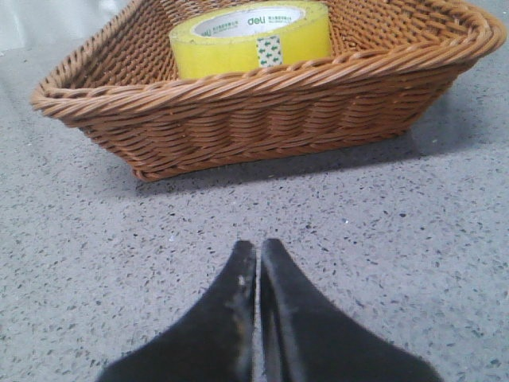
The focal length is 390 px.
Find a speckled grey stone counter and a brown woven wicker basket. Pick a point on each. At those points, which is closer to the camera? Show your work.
Speckled grey stone counter: pixel (382, 239), depth ≈ 17.8 cm
Brown woven wicker basket: pixel (239, 120), depth ≈ 20.7 cm
Comparison: 17.8 < 20.7
Answer: speckled grey stone counter
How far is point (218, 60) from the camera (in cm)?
24.0
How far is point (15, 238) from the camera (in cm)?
21.7
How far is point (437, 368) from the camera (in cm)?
13.0
